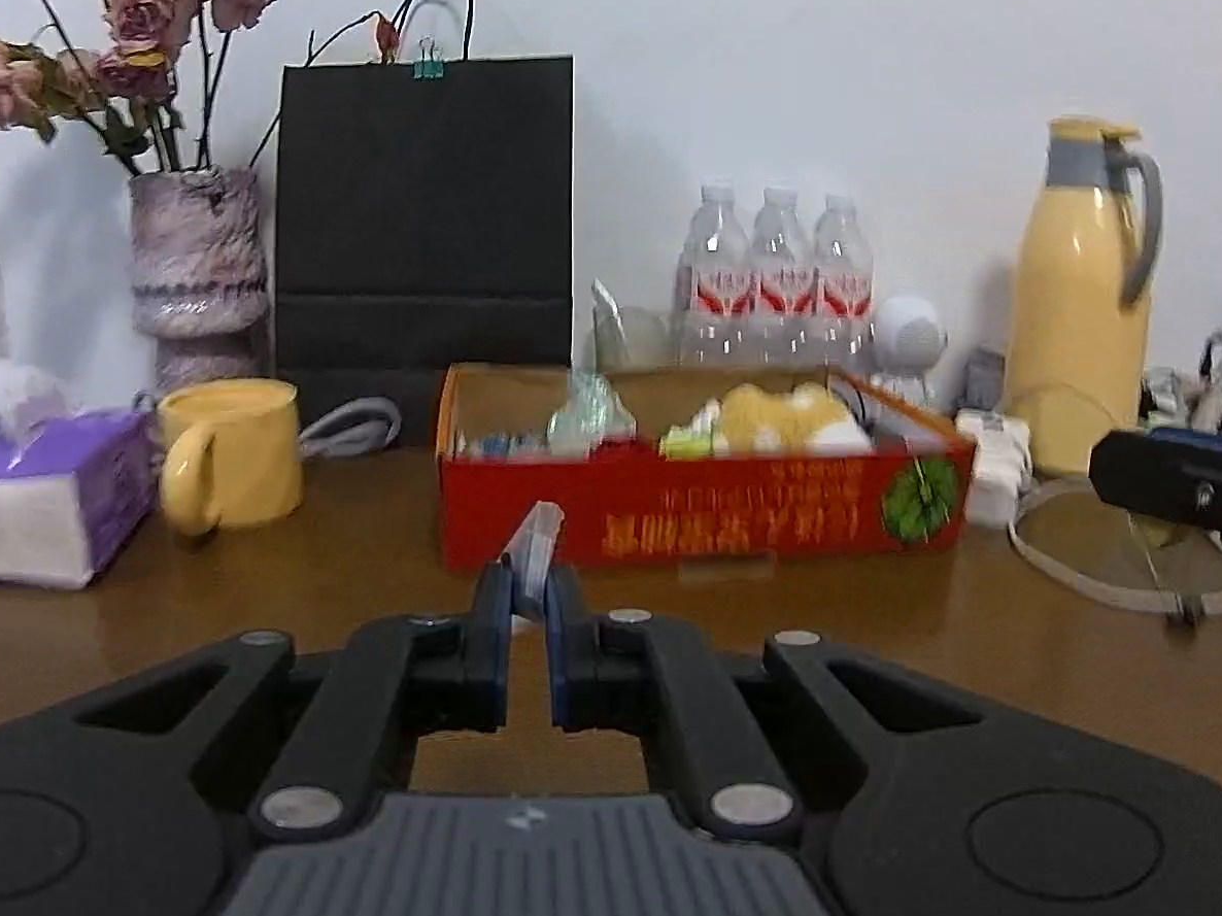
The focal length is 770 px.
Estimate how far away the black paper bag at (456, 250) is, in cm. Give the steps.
Physical span ≈ 24.9 cm
Edges: (275, 250), (571, 250)
Span in pixels = 571 − 275 = 296 px
Depth = focal length × physical span ÷ span in pixels = 770 × 24.9 ÷ 296 = 64.8 cm
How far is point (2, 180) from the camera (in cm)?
71.3
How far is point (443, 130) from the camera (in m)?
0.60
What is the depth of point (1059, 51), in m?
0.67
